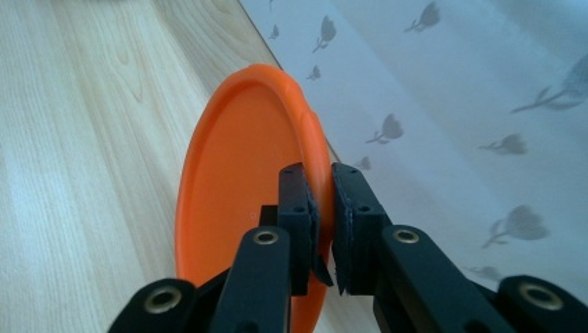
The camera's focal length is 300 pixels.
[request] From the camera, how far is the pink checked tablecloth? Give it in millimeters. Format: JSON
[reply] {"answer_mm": null}
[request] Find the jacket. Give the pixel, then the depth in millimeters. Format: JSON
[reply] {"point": null, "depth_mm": null}
